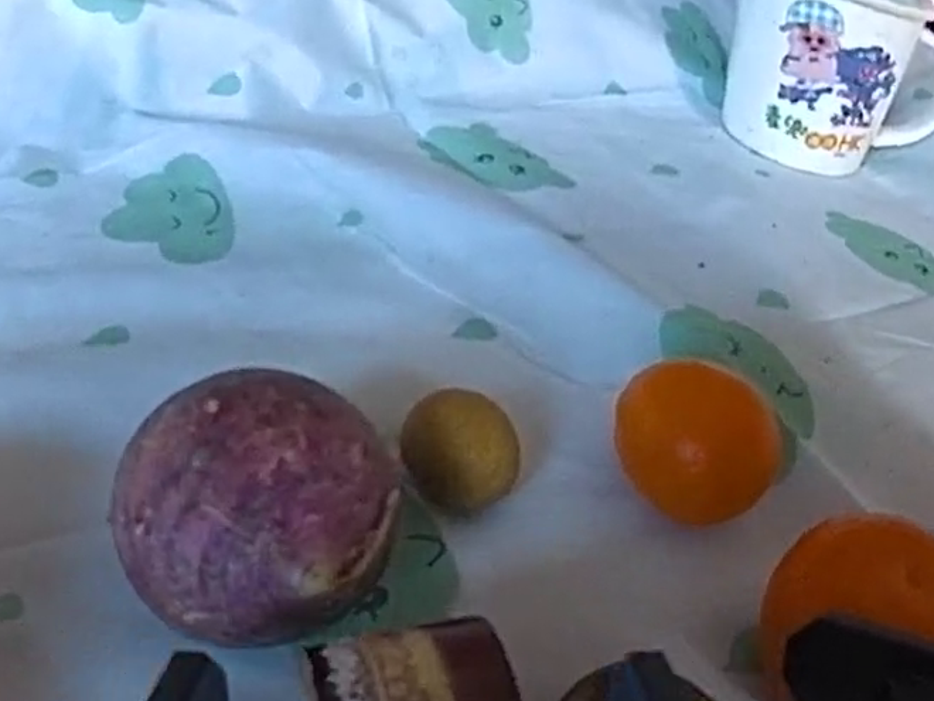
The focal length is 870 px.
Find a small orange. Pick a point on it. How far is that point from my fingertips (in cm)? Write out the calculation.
Where the fingertips would meet: at (417, 679), depth ~ 13.1 cm
Small orange: at (698, 434), depth ~ 17.5 cm
Ahead = object depth - fingertip depth = 17.5 - 13.1 = 4.4 cm
Right of the fingertips ~ 5.9 cm
Down from the fingertips ~ -3.9 cm
Total distance = sqrt(ahead**2 + right**2 + down**2) = sqrt(4.4**2 + 5.9**2 + (-3.9)**2) = 8.3 cm
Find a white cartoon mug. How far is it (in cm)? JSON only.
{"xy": [839, 70], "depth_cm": 31.6}
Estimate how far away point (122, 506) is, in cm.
13.8
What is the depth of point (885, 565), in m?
0.136
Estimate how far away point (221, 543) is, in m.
0.130
